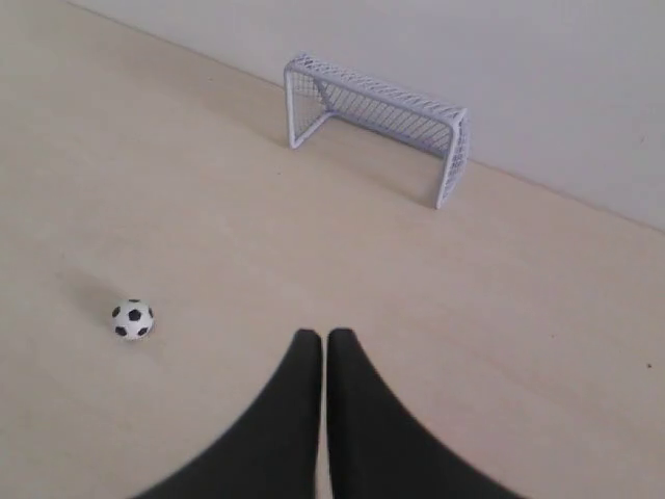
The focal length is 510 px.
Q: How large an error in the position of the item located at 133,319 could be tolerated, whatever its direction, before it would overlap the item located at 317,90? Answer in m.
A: 0.262 metres.
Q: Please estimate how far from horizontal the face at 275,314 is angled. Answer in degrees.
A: 0°.
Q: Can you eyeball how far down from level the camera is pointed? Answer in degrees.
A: 52°.
